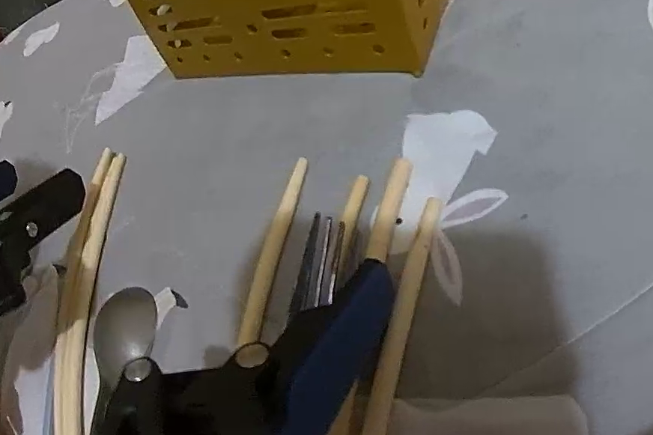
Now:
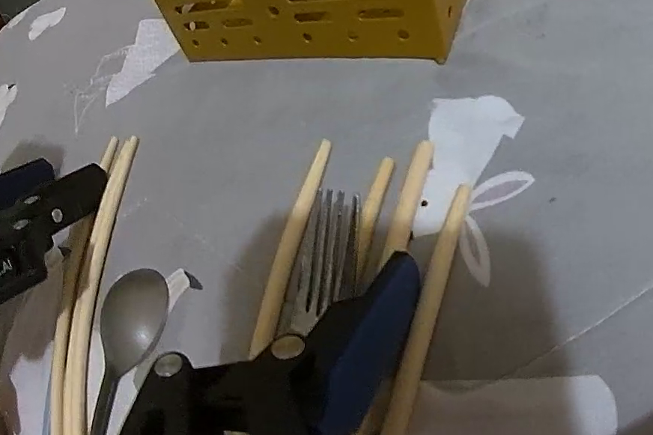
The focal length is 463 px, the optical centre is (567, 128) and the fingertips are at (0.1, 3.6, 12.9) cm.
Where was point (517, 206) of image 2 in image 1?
[490, 222]
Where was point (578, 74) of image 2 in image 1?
[554, 85]
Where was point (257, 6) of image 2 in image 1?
[236, 23]
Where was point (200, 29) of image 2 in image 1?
[184, 47]
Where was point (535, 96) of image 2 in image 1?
[510, 109]
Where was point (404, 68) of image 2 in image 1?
[380, 82]
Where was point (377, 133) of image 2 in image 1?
[353, 150]
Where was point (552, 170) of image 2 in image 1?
[525, 186]
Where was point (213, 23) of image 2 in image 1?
[195, 41]
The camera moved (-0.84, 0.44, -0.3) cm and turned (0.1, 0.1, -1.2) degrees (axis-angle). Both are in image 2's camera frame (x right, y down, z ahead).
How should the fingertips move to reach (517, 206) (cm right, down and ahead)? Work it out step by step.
In image 1: (490, 222)
Lens distortion: small
Corrected for the turn = (490, 222) rotated by (-0.1, -0.1, 1.2) degrees = (487, 221)
Shift in x = 487 − 517 = -30 px
Pixels from centre = 487 − 567 = -80 px
Depth = (focal length × move right − pixels from centre × move ahead) / shift = (463 × (-0.84) − (-80) × (-0.3)) / (-30) = (-388.92 − 24) / (-30) = -412.92 / (-30) = 13.8 cm
Right of the camera = (x − centre x) × depth / focal length = (517 − 567) × 13.8 / 463 = -1.5 cm
Down from the camera = (y − centre y) × depth / focal length = (206 − 128) × 13.8 / 463 = 2.3 cm
From the fingertips = (right, down, depth) − fingertips = (-1.5, 2.3, 13.8) − (0.1, 3.6, 12.9) = (-1.6, -1.3, 0.9) cm
If I closed now, would that point be between the fingertips? maybe
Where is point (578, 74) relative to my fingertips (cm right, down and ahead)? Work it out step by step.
In image 1: (554, 85)
Lens distortion: small
Corrected for the turn = (554, 85) rotated by (-0.1, -0.1, 1.2) degrees = (554, 86)
Shift in x = 554 − 578 = -24 px
Pixels from centre = 554 − 567 = -13 px
Depth = (focal length × move right − pixels from centre × move ahead) / shift = (463 × (-0.84) − (-13) × (-0.3)) / (-24) = (-388.92 − 3.9) / (-24) = -392.82 / (-24) = 16.4 cm
Right of the camera = (x − centre x) × depth / focal length = (578 − 567) × 16.4 / 463 = 0.4 cm
Down from the camera = (y − centre y) × depth / focal length = (74 − 128) × 16.4 / 463 = -1.9 cm
From the fingertips = (right, down, depth) − fingertips = (0.4, -1.9, 16.4) − (0.1, 3.6, 12.9) = (0.3, -5.5, 3.5) cm
If I closed now, would that point be between the fingertips? no
